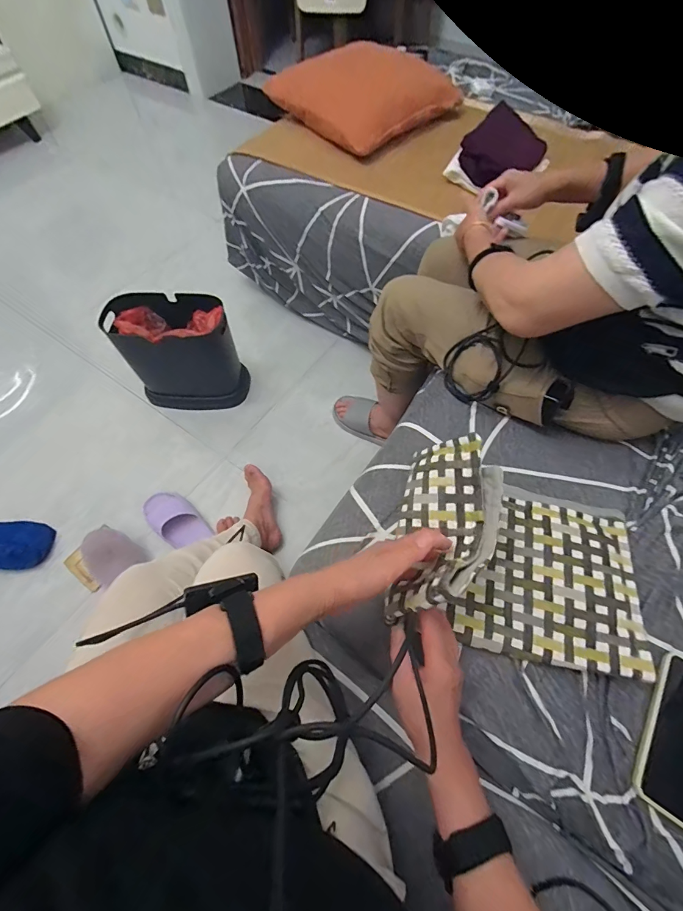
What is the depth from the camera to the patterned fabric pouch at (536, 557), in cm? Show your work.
Edge pixels: (385, 599), (639, 599)
Physical span across the view ~ 30.1 cm
Span in the image = 639 - 385 = 254 px
Focal length ~ 390 px
Distance = focal length * physical span / span in the image = 390 * 30.1 / 254 = 46.2 cm
